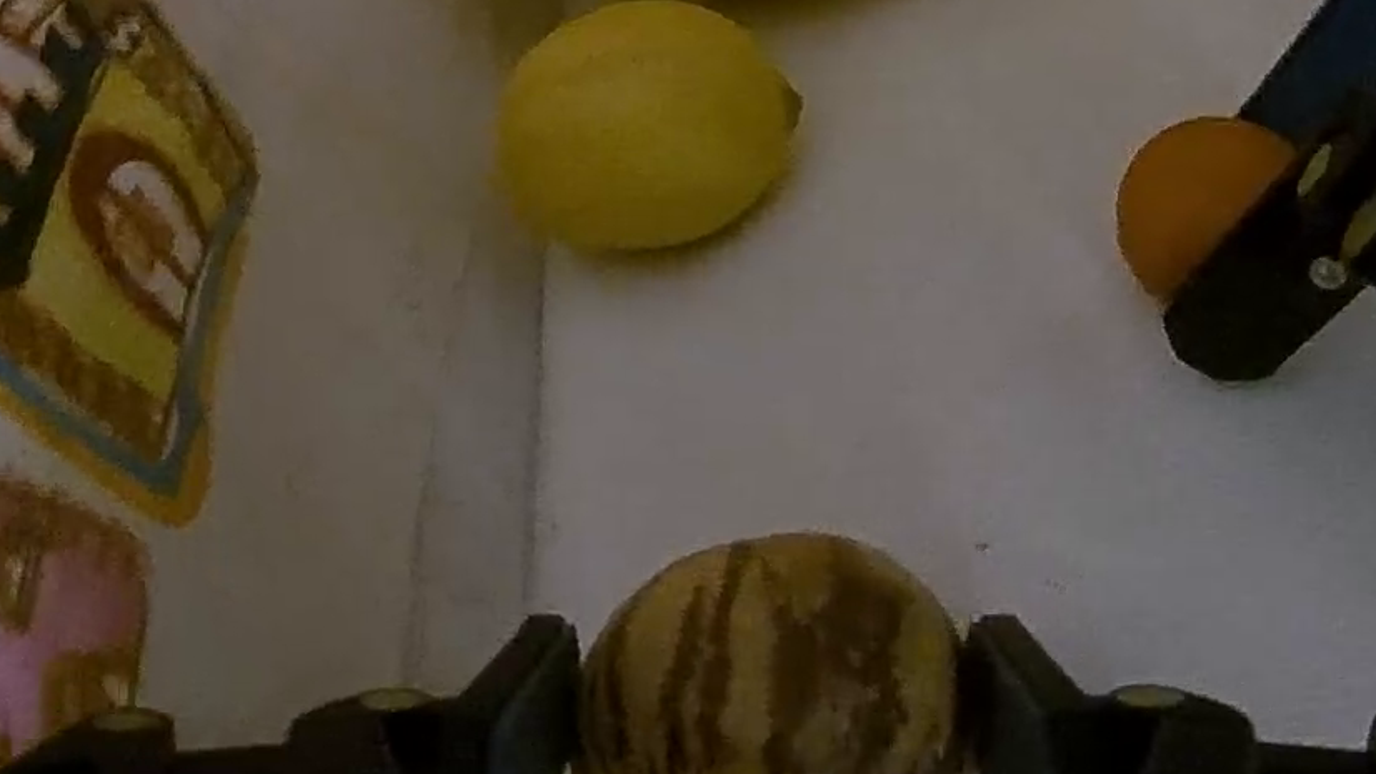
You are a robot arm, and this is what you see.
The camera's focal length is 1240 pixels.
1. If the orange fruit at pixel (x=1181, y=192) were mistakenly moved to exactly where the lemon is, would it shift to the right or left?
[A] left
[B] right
[A]
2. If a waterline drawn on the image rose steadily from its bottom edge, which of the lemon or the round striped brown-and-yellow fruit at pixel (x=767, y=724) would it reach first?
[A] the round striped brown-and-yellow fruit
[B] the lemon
[A]
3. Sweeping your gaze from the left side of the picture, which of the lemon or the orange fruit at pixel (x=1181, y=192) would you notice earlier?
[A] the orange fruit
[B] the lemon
[B]
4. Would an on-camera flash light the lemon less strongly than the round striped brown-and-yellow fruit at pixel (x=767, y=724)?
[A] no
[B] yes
[B]
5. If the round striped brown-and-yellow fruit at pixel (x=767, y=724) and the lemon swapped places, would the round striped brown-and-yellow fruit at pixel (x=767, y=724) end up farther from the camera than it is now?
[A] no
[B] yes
[B]
